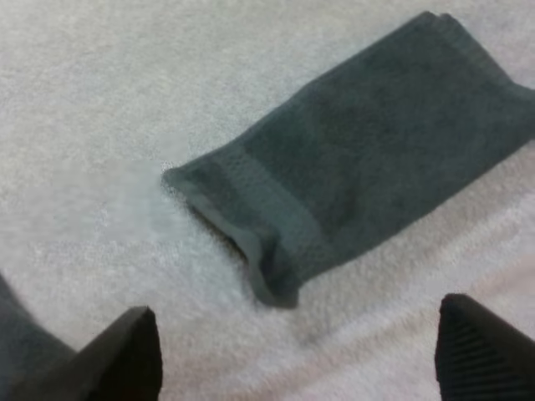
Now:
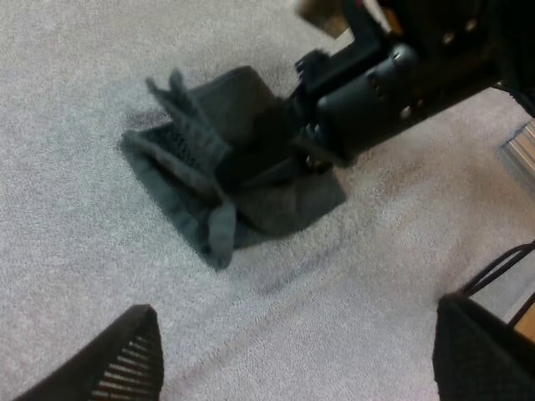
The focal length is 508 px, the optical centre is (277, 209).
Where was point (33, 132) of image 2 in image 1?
[252, 90]
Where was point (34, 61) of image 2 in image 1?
[257, 22]
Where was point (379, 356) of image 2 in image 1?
out of view
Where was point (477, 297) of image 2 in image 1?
out of view
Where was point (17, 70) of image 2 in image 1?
[242, 31]
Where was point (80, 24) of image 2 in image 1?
out of view
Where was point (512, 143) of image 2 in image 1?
out of view
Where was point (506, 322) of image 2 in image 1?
out of view
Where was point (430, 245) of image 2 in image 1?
out of view
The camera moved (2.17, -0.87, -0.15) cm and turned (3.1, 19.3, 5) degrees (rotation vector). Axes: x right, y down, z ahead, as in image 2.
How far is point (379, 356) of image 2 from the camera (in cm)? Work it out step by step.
Same point in image 1: out of view, so can't triangulate
Depth by eye ~ 40.7 cm
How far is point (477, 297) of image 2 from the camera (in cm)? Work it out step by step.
Same point in image 1: out of view, so can't triangulate
Depth by eye ~ 46.4 cm
